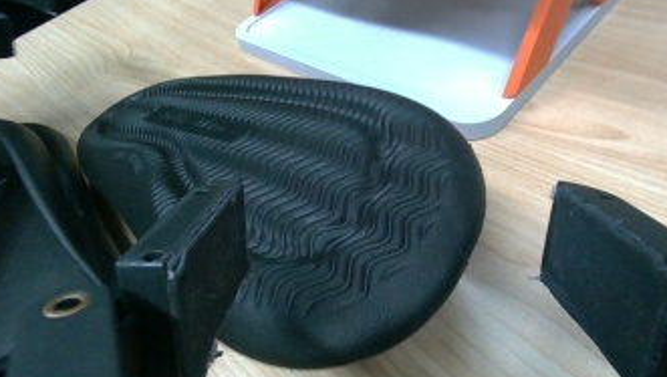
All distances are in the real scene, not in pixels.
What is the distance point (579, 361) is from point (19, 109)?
0.445 meters

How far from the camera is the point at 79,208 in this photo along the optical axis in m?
0.228

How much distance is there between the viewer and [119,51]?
0.416 meters

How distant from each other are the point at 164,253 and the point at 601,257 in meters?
0.079

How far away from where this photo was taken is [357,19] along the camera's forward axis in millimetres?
335

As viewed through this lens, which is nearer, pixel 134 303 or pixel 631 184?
pixel 134 303

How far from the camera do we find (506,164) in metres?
0.223

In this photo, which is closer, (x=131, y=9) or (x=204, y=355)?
(x=204, y=355)

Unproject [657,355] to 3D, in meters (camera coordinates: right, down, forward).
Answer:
(0.052, 0.027, 0.068)

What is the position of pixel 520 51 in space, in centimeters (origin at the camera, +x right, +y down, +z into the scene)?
(9.9, -7.2, 22.7)

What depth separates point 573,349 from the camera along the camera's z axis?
0.159m

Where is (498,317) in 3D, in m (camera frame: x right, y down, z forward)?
(0.067, 0.052, 0.174)

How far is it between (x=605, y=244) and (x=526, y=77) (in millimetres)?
178

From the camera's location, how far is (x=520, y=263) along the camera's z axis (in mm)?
186

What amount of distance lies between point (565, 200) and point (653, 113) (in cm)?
18.0

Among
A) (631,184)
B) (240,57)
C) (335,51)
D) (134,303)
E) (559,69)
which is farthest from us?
(240,57)

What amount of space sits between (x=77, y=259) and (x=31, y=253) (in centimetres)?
6.2

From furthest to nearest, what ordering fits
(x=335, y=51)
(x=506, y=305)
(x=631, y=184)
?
(x=335, y=51), (x=631, y=184), (x=506, y=305)

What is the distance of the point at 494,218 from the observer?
0.204 m

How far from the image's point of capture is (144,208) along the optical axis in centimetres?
20.8

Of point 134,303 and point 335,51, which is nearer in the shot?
point 134,303

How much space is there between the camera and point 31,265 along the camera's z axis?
9.27 inches

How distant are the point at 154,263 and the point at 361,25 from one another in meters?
0.296
